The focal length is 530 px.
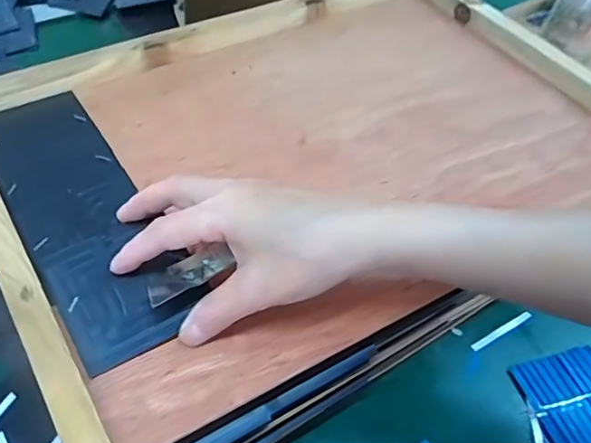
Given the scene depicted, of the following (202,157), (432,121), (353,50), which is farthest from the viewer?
(353,50)

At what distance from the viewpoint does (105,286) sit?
285mm

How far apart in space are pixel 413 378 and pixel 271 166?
192 mm

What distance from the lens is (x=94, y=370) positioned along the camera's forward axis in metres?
0.259

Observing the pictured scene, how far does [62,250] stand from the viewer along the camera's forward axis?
0.980ft

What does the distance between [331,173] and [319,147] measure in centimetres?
2.8

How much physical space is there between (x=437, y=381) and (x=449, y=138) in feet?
0.608

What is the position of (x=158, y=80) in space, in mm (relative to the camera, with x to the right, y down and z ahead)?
(-109, -111, 417)

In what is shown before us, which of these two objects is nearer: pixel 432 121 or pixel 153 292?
pixel 153 292

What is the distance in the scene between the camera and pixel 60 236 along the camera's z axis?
308 millimetres

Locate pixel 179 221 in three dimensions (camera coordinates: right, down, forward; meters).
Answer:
(-0.060, 0.000, 0.269)

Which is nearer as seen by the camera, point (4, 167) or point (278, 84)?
point (4, 167)

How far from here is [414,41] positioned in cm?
51.4

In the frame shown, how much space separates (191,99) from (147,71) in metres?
0.045

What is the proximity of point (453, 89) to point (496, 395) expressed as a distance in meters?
0.245

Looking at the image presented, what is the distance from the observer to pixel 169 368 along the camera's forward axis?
267 millimetres

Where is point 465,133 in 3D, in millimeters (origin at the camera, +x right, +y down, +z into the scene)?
(128, -67, 435)

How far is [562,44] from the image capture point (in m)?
0.622

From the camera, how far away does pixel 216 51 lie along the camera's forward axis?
45.2cm

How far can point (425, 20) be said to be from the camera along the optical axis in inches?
21.27

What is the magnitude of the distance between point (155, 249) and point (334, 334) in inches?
4.35

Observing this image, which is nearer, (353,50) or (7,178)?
(7,178)

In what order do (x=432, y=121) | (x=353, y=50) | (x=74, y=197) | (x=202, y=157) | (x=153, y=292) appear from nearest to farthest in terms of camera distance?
(x=153, y=292), (x=74, y=197), (x=202, y=157), (x=432, y=121), (x=353, y=50)
